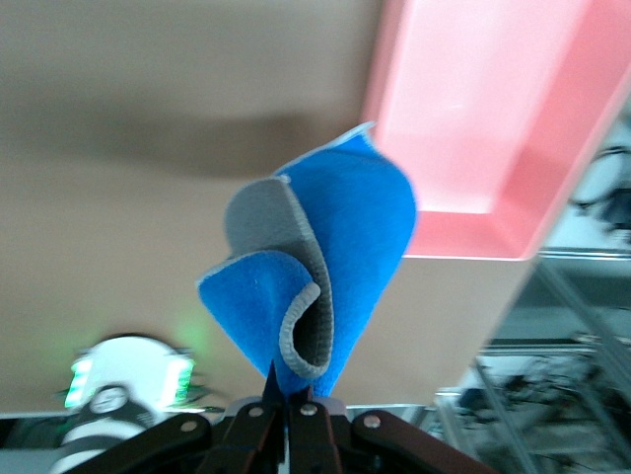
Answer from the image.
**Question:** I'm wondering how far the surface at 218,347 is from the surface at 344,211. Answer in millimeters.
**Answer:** 563 millimeters

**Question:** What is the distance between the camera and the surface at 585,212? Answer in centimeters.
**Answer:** 140.7 centimeters

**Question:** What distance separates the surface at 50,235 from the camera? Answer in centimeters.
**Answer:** 51.9 centimeters

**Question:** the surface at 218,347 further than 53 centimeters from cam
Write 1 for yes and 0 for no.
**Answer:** 1

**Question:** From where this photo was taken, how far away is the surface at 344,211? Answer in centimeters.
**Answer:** 21.0 centimeters

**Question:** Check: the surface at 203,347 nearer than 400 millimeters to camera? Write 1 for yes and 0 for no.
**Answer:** 0

